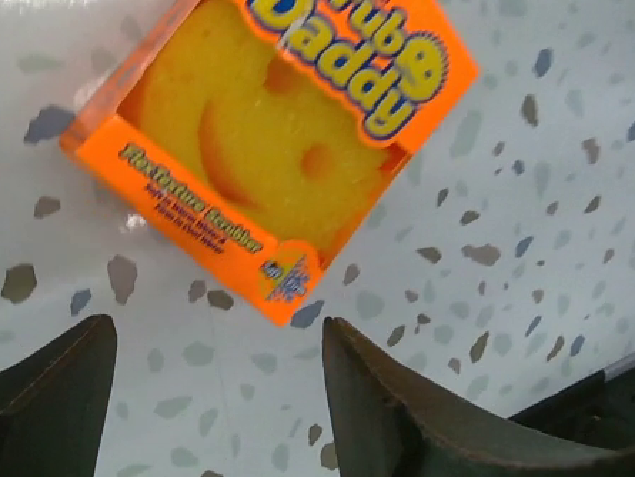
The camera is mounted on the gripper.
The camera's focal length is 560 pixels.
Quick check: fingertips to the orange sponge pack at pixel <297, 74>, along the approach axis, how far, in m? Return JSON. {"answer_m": 0.089}
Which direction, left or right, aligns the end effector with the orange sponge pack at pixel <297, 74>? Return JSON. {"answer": "right"}
